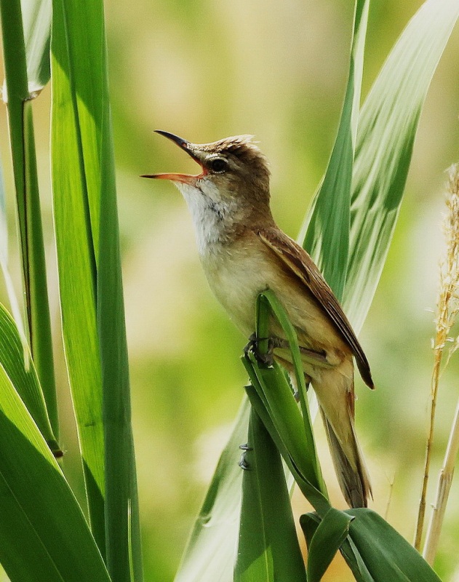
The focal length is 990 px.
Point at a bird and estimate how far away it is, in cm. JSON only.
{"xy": [279, 270], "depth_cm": 41.4}
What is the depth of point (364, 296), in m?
0.389
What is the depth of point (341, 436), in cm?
42.1
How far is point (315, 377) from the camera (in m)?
0.430
